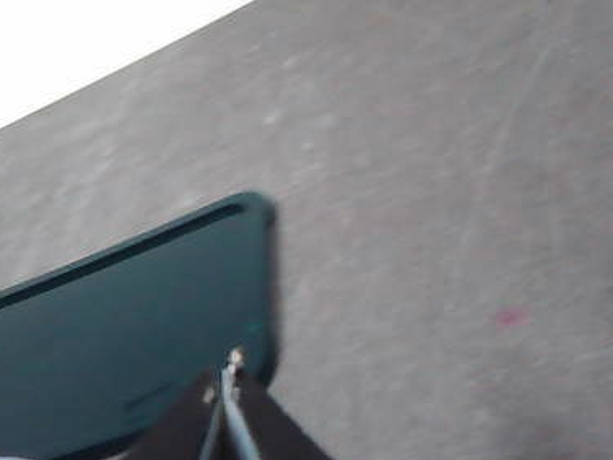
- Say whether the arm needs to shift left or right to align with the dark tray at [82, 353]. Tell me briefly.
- The dark tray at [82, 353]? left.
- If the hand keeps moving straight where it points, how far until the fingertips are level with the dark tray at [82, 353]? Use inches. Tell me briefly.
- 8.9in or so.
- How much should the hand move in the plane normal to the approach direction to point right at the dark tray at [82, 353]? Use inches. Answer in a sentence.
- Go 2.9in to the left and 4.6in down.
